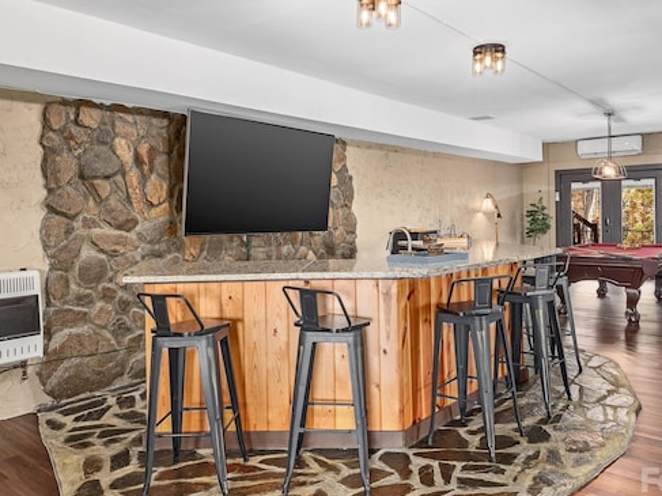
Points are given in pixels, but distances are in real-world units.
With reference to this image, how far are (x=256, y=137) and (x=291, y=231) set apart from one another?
97 centimetres

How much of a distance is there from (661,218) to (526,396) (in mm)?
6776

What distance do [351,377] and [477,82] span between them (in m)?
3.47

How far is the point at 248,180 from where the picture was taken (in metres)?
4.66

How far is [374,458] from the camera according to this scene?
9.84 feet

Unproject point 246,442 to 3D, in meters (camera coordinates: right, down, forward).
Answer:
(-0.46, 1.06, 3.19)

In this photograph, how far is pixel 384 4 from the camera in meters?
2.88

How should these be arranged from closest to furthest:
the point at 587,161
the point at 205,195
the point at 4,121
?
the point at 4,121 → the point at 205,195 → the point at 587,161

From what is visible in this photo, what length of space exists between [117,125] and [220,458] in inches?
107

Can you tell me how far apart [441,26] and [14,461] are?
3.56 metres

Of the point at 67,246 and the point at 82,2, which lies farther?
the point at 67,246

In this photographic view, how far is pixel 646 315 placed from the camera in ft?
21.1

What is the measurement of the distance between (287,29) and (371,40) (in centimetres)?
62

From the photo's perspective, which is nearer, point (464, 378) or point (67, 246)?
point (464, 378)

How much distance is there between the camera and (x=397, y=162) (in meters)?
7.15

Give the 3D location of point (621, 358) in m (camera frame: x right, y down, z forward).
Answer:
(2.42, 0.91, 4.72)

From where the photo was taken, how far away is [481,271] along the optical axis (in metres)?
3.86

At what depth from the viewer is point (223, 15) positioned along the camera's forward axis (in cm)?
342

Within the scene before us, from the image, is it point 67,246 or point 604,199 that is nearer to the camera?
point 67,246

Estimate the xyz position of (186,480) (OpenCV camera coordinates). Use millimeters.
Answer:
(-698, 1127, 2850)

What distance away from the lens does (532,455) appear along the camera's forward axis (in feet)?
9.67

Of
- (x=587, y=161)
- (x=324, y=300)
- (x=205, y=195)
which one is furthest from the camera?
(x=587, y=161)

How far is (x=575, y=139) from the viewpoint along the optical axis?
364 inches
